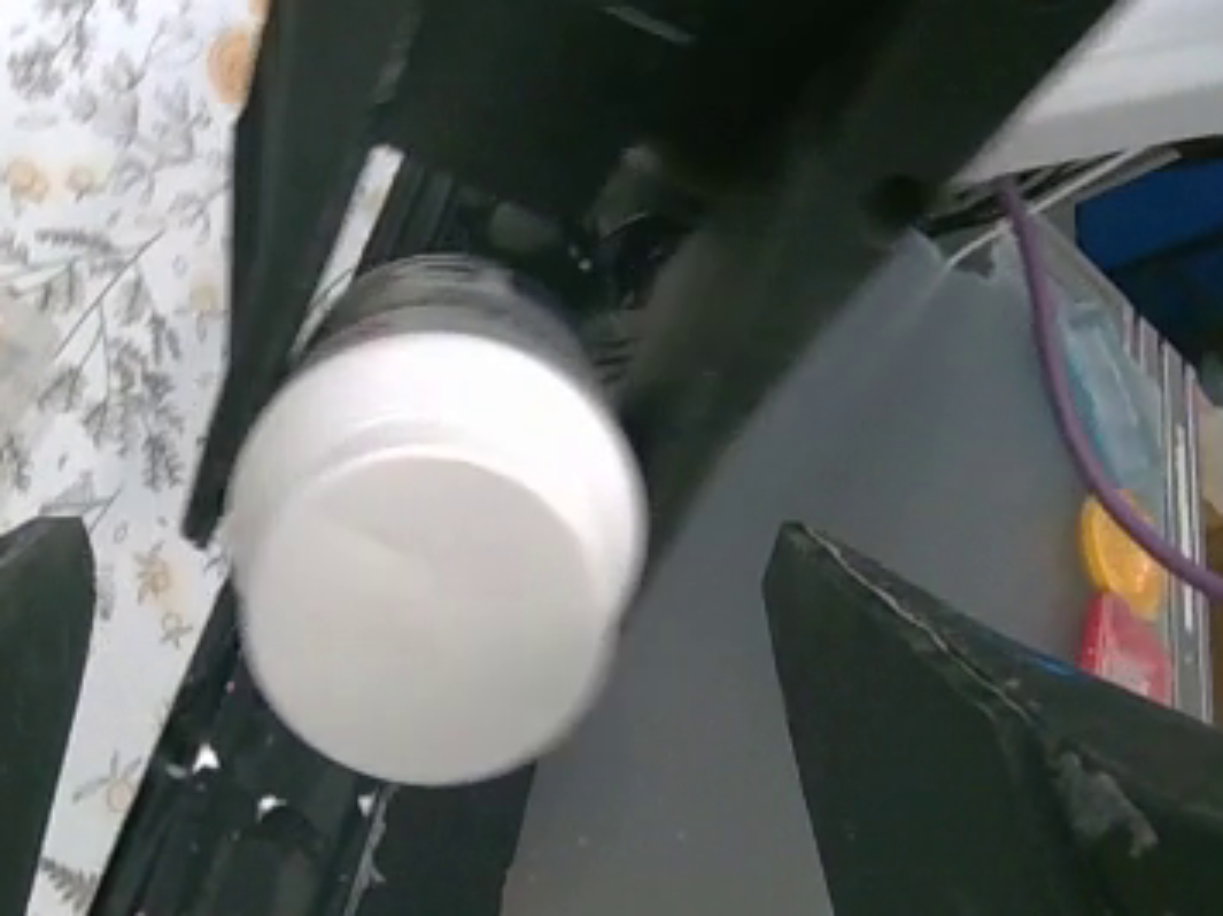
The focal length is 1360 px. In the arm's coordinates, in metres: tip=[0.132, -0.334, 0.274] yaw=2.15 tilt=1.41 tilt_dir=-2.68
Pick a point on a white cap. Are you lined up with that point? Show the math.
White cap: at (435, 518)
Spot straight below the gripper: (429, 554)
Error right in the image ≈ -0.007 m
Error up in the image ≈ -0.001 m
Image right, in the arm's axes = (cos(yaw), sin(yaw)) = (cos(2.15), sin(2.15)) = (-0.547, 0.837)
Image up, in the arm's axes = (-sin(yaw), cos(yaw)) = (-0.837, -0.547)
Move = error right · image right + error up · image up = -0.007 · (-0.547, 0.837) + (-0.001) · (-0.837, -0.547) = (0.005, -0.005) m
Goal = tip + move = (0.132, -0.334) + (0.005, -0.005) = (0.137, -0.339) m
Length of the move = √(0.005² + (-0.005)²) = 0.007 m
Lined up (within 0.02 m)? 0.007 < 0.02, so yes
